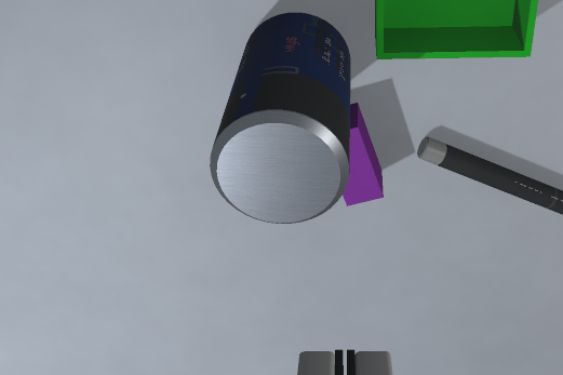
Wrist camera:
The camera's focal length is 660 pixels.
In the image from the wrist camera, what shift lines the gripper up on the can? 26 millimeters left, 37 millimeters up.
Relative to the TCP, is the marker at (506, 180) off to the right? Yes.
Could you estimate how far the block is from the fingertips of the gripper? Approx. 243 millimeters.
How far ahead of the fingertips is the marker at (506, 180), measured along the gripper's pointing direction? Approx. 263 millimeters.
